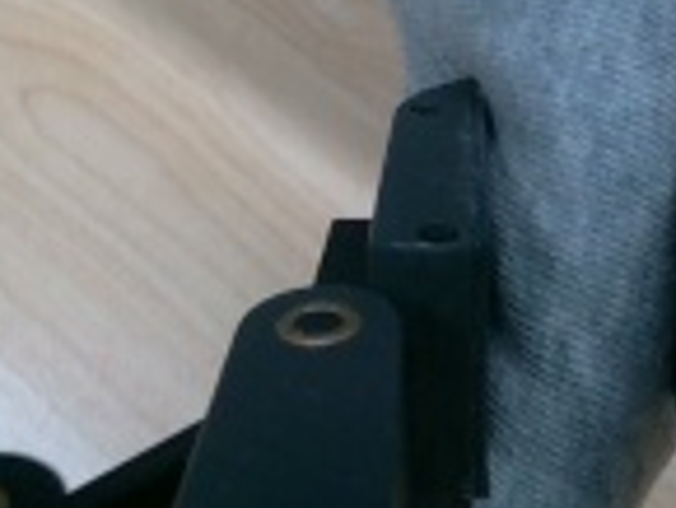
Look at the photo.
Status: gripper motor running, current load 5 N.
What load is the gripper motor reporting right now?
5 N
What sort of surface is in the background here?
A light wooden surface
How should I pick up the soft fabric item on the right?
Pinch a fold of the fabric gently and lift it slowly so it doesn't snag.
Depth to the spot at pixel x=445, y=477, please. I need it in inches.
3.1 inches.
So how far away from us is the point seen at x=575, y=44 in this picture, in inches?
3.1 inches.
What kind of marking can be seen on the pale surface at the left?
Curved wood grain lines
